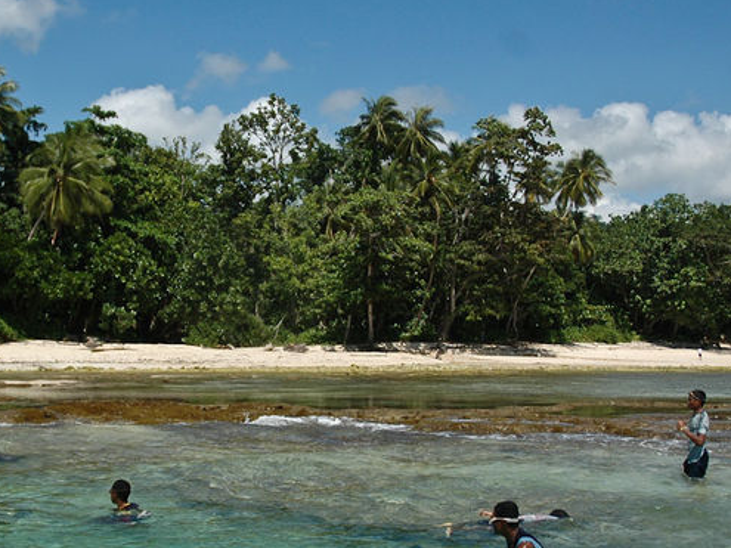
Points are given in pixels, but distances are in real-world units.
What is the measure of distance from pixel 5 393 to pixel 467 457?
51.1ft

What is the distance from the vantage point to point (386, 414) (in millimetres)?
22118

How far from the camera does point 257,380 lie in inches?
1351

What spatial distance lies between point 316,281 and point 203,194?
13486mm

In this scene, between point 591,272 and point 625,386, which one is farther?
point 591,272

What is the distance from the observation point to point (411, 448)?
673 inches

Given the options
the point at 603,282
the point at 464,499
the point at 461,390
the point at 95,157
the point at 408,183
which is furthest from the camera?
the point at 603,282

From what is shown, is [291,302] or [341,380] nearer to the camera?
[341,380]

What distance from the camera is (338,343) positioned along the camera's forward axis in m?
47.6

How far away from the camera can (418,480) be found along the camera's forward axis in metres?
13.9

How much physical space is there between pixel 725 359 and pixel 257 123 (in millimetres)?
33067

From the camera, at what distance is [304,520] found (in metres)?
11.1

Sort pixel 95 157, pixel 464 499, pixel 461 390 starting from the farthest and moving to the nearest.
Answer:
pixel 95 157 → pixel 461 390 → pixel 464 499

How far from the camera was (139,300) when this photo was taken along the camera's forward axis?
42.8 m

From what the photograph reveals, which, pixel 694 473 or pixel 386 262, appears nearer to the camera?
pixel 694 473

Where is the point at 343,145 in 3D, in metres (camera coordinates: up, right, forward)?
(9.51, -1.73, 63.45)

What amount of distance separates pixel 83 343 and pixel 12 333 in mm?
3456

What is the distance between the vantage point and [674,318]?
56.5 m

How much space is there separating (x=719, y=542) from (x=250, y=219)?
1498 inches

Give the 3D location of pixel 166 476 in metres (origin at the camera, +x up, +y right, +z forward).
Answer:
(-3.34, -3.29, 13.64)

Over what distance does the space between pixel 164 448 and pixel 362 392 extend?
45.2ft

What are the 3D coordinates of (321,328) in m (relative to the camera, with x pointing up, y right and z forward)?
(-3.10, -2.55, 47.94)

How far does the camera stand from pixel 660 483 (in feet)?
46.3
